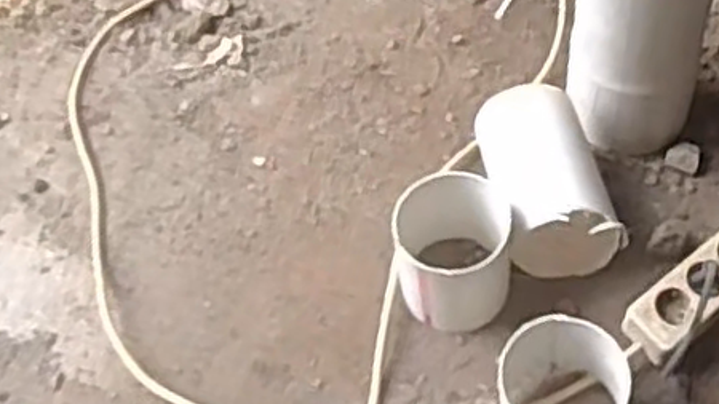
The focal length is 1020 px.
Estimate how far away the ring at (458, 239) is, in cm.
101.5
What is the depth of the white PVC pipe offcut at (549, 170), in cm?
108.6
